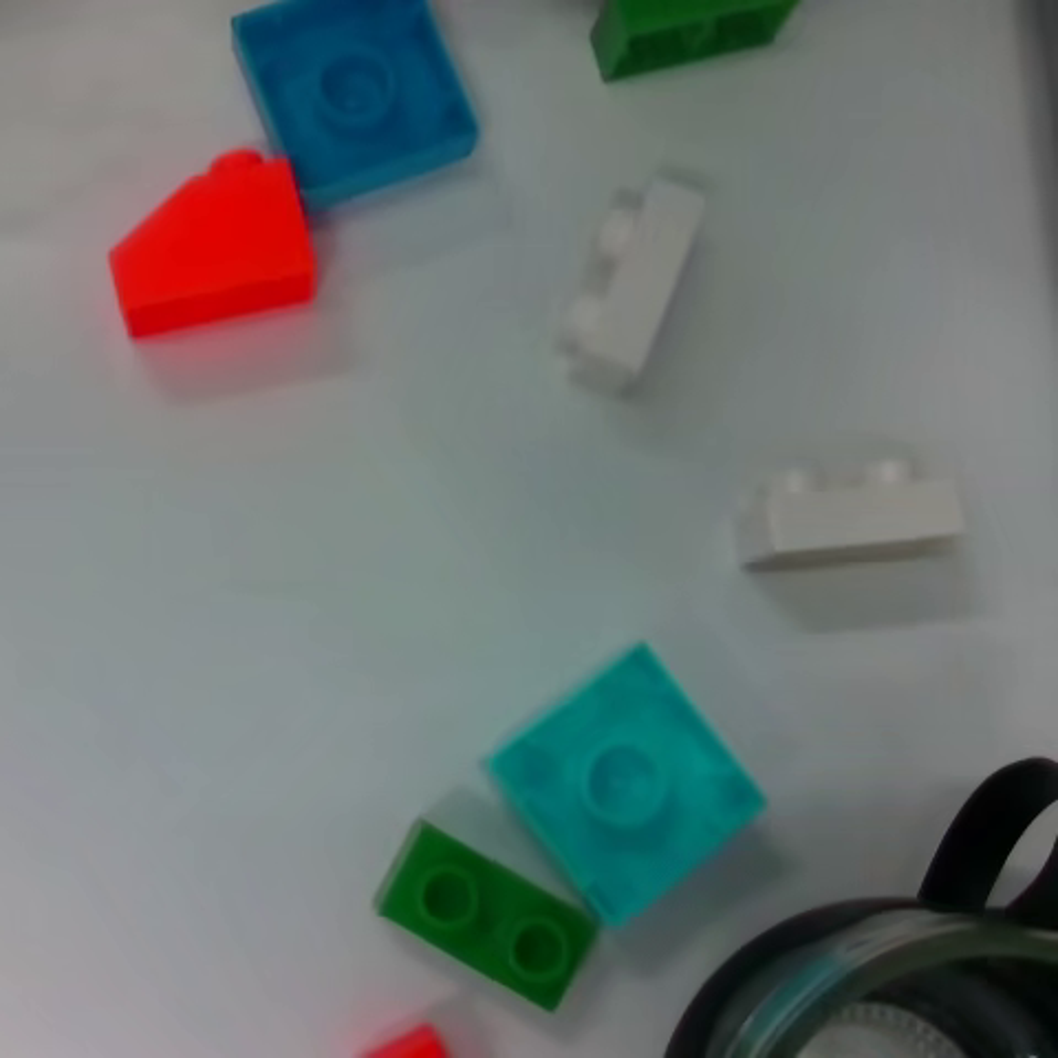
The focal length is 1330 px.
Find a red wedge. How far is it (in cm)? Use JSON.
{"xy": [212, 250], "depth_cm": 21.9}
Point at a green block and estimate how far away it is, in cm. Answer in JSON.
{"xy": [488, 913], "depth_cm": 20.7}
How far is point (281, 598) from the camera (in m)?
0.221
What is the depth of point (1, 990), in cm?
20.7
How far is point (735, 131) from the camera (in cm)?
24.1
